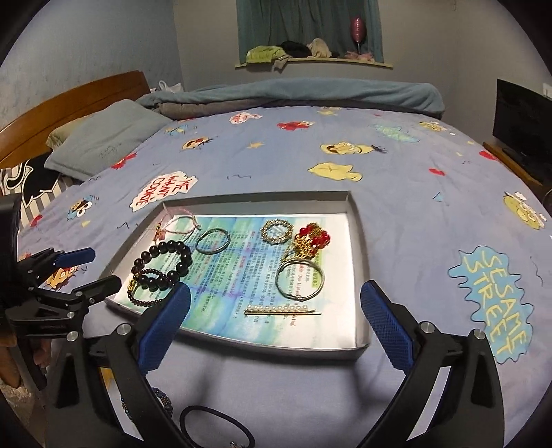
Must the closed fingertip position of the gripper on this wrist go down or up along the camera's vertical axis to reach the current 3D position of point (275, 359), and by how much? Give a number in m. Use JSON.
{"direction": "down", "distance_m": 0.068}

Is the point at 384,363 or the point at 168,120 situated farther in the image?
the point at 168,120

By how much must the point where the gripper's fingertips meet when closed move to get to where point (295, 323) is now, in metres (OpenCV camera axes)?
(0.017, 0.048, 0.039)

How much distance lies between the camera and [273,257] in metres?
0.233

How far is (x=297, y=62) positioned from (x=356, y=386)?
91.43 inches

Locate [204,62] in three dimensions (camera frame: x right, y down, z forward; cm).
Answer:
(-75.6, -177.2, 171.5)

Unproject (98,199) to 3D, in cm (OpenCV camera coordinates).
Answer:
(-48.5, -7.4, 43.4)

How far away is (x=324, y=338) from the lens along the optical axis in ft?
0.496

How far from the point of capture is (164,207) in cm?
32.0

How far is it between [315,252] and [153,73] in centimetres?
218.1

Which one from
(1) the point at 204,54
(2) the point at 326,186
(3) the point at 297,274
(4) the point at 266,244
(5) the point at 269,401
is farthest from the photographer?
(1) the point at 204,54

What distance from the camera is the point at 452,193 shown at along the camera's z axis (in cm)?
27.5

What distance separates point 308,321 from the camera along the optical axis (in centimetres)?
16.7

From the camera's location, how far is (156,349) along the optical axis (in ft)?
0.215

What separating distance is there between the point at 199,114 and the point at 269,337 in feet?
3.876

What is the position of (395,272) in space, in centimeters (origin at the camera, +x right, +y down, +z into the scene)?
(12.5, 4.8, 18.8)

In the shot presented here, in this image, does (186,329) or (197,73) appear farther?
(197,73)

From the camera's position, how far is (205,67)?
1747mm

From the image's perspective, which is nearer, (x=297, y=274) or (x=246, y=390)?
(x=246, y=390)

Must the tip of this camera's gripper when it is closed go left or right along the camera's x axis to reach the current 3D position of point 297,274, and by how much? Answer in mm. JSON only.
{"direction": "right", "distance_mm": 23}

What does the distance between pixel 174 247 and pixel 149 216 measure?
0.271ft

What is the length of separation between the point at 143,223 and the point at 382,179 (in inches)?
15.82

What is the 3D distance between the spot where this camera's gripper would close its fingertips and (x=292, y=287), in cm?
7.5

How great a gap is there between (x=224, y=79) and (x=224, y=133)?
1.733 metres

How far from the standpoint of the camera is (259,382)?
5.06 inches

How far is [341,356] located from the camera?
124mm

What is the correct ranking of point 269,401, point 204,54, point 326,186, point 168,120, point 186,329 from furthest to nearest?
1. point 204,54
2. point 168,120
3. point 326,186
4. point 186,329
5. point 269,401
